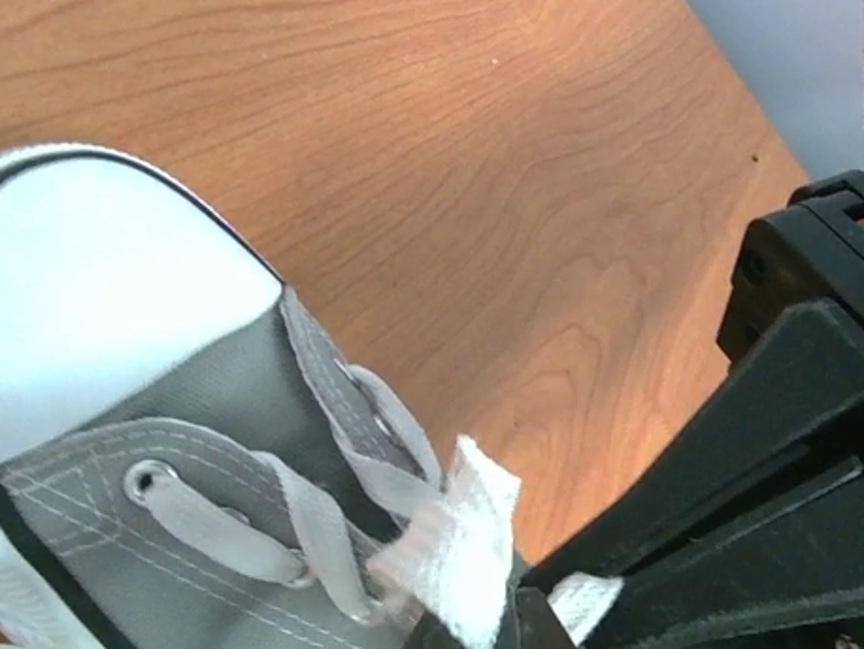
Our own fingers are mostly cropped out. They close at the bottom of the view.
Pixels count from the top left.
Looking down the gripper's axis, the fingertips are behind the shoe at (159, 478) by 4.1 centimeters.
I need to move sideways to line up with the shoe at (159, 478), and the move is 6.1 centimeters left.
